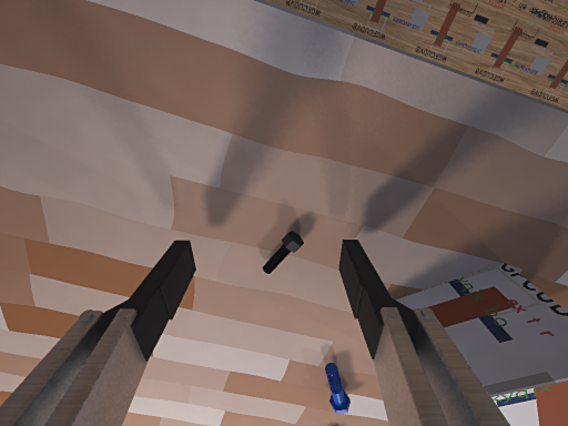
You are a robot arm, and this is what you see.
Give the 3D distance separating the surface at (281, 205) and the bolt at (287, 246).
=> 1.1 inches.
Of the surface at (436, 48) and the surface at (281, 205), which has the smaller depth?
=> The surface at (281, 205).
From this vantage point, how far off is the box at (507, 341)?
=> 5.5 inches.
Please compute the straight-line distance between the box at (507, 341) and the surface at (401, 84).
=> 6.3 inches.
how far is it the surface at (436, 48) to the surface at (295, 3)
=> 16.6 inches.
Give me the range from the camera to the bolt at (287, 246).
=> 6.3 inches.
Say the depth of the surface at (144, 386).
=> 10.3 inches.
